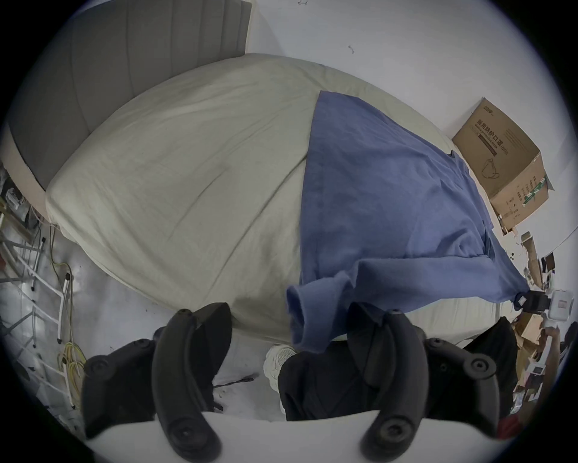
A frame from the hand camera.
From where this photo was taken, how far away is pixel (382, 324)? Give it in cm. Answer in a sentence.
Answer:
In camera coordinates, pixel (382, 324) has a depth of 6.7 cm.
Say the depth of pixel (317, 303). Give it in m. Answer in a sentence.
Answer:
The depth of pixel (317, 303) is 0.093 m.
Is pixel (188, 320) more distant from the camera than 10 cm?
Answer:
no
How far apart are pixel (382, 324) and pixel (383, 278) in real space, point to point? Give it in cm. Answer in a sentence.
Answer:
distance from pixel (382, 324) to pixel (383, 278) is roughly 7.0 cm
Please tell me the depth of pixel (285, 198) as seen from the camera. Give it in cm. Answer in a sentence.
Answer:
Pixel (285, 198) has a depth from the camera of 15.2 cm.
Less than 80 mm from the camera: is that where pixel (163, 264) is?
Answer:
no
